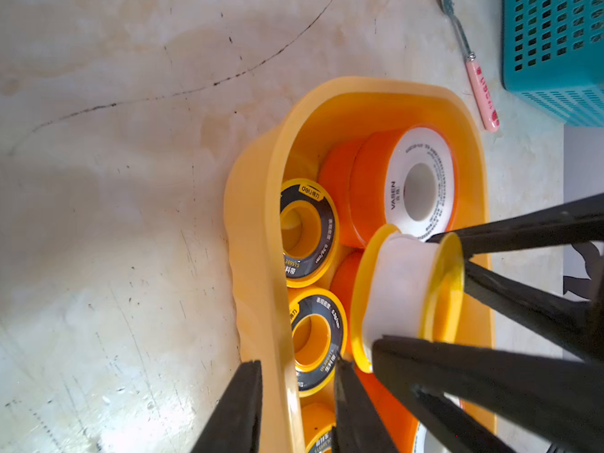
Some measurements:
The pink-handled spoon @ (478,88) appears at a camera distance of 31.1 cm.
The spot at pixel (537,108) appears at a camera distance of 42.7 cm.
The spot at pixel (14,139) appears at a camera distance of 10.3 cm.
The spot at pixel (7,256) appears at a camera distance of 10.4 cm.
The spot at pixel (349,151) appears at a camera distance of 17.6 cm.
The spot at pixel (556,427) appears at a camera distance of 6.5 cm.
